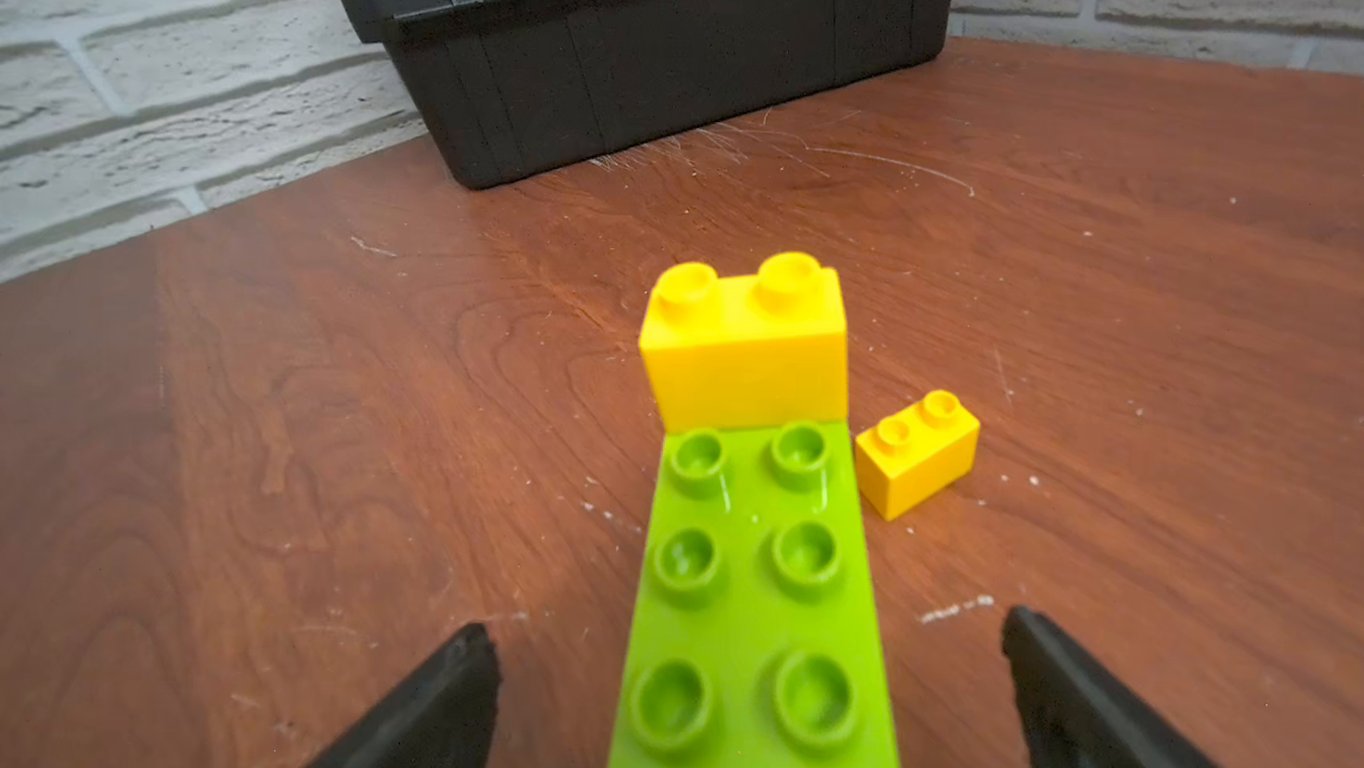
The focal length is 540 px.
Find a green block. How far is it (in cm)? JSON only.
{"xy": [756, 707], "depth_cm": 7.2}
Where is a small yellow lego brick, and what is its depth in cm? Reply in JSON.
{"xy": [916, 449], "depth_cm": 14.2}
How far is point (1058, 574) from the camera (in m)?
0.133
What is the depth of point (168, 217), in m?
0.399
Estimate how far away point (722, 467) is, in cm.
9.8
